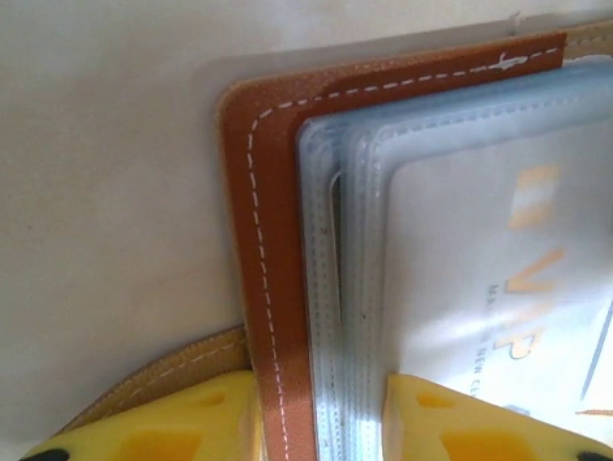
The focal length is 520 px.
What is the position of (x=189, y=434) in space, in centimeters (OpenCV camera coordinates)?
(-1.6, 2.8, 7.1)

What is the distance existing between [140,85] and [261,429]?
0.207 ft

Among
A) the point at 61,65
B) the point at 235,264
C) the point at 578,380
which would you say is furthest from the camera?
the point at 578,380

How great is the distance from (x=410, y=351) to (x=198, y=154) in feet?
0.154

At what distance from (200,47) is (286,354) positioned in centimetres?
4.9

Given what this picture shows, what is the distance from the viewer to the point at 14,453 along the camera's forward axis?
0.082 m

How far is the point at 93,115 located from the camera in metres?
0.061

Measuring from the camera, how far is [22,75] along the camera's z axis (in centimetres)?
5.6

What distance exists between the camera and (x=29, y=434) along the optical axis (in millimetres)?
81

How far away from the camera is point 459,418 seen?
2.87 inches

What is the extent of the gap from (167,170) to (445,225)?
40 mm

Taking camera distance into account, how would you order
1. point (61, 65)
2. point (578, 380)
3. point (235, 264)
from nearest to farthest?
point (61, 65) < point (235, 264) < point (578, 380)

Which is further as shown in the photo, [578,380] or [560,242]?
[578,380]

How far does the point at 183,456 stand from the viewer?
0.073 meters

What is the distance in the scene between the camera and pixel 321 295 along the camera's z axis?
79 millimetres

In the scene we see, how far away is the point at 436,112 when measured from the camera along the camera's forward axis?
0.067m

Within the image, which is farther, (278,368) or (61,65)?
(278,368)

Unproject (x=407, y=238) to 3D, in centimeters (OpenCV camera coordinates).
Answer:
(1.4, 0.1, 7.3)

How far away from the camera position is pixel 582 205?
83 mm

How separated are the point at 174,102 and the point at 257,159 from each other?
1.3 centimetres

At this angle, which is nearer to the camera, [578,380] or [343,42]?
[343,42]

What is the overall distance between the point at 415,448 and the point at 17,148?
6.1 centimetres

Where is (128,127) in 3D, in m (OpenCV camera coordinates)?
(-0.022, -0.013, 0.063)
